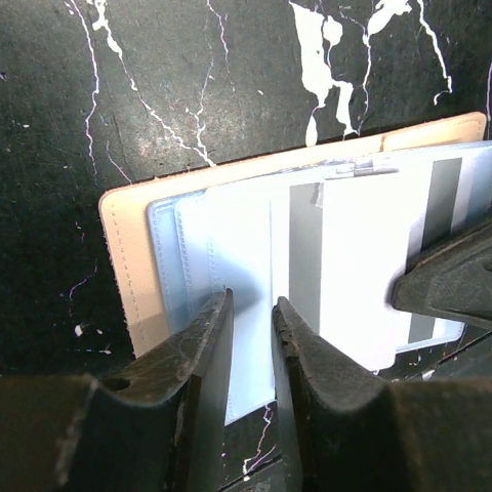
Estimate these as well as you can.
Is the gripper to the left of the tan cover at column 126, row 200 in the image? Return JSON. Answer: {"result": false}
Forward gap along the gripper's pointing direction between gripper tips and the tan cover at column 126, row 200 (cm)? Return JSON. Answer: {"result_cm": 1.1}
